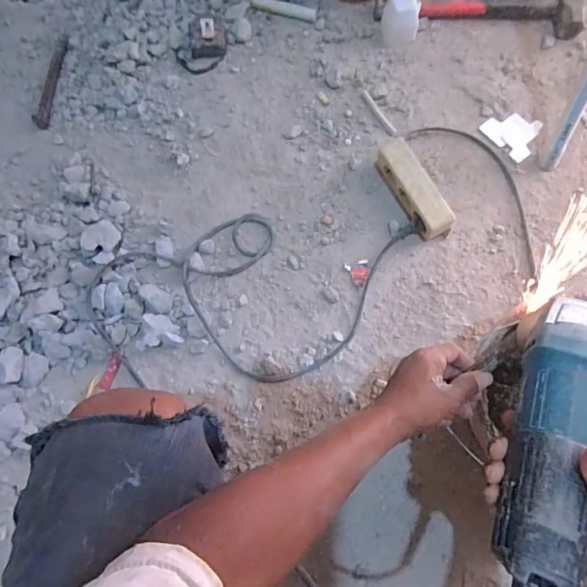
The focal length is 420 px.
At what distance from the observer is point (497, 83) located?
758mm

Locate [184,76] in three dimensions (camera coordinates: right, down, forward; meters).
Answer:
(-0.199, -0.396, 0.767)

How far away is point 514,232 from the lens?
0.671 meters

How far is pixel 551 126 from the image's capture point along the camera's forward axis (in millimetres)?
728

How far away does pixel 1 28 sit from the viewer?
31.93 inches

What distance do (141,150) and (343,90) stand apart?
1.219 ft

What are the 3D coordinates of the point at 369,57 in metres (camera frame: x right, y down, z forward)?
(0.141, -0.440, 0.783)

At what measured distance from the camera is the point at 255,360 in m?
0.623

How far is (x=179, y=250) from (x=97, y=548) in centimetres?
47.5

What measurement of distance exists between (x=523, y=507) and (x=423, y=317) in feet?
1.173

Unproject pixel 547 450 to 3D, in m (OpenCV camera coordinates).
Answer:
(0.190, 0.118, 0.314)

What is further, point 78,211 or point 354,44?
point 354,44

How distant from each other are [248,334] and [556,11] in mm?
821

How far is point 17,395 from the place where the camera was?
0.611m

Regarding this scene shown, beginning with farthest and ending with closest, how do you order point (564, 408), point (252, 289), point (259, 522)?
1. point (252, 289)
2. point (564, 408)
3. point (259, 522)

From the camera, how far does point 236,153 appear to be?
724mm

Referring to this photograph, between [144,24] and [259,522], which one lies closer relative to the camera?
[259,522]

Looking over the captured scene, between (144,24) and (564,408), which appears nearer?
(564,408)

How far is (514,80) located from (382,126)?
0.267 metres

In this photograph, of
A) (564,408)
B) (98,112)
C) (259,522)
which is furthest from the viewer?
(98,112)

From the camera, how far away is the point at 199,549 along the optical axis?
0.805ft

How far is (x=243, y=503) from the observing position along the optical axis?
27.0 cm

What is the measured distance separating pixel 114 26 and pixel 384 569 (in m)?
0.988
